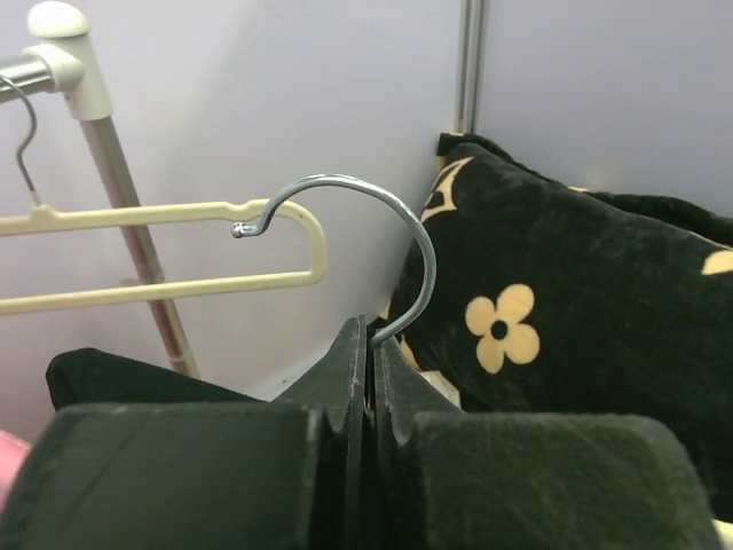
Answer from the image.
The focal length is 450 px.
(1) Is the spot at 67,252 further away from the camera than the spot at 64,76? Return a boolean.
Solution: True
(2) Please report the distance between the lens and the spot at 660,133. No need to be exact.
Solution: 569 mm.
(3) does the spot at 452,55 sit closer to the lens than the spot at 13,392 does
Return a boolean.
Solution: False
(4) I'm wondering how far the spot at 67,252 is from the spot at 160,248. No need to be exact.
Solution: 96 mm.
